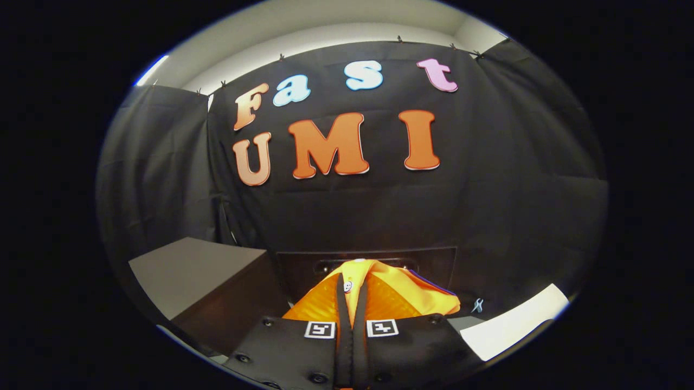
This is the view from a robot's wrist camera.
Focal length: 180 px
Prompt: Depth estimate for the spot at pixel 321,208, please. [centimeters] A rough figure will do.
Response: Approx. 88 cm

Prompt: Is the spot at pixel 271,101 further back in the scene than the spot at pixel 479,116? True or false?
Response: True

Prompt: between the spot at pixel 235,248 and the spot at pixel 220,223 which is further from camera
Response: The spot at pixel 220,223

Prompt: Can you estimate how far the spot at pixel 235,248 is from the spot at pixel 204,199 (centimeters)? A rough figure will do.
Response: Approx. 81 cm

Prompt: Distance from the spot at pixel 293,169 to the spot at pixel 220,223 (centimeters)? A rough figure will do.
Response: Approx. 71 cm

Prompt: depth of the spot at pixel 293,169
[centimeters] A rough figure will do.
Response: Approx. 86 cm

